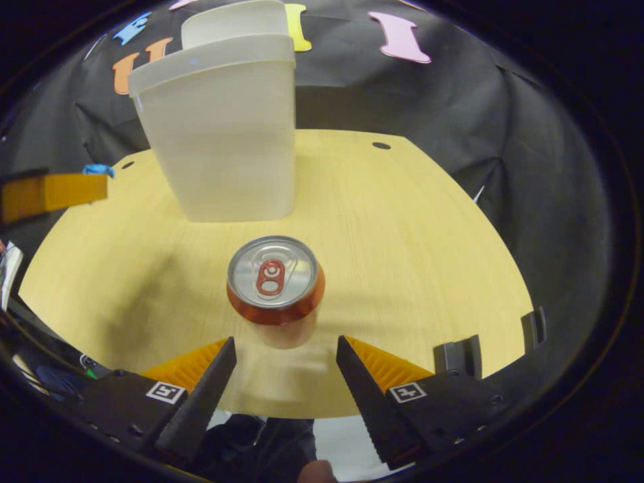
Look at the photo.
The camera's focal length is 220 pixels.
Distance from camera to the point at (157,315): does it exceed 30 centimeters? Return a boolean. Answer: False
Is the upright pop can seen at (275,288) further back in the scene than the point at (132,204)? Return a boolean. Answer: False
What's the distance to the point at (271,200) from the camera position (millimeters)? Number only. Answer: 288
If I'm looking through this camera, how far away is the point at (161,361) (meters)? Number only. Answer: 0.147
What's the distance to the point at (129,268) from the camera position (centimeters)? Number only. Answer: 22.6
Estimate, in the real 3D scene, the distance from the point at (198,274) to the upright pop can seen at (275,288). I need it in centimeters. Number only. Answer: 17.9
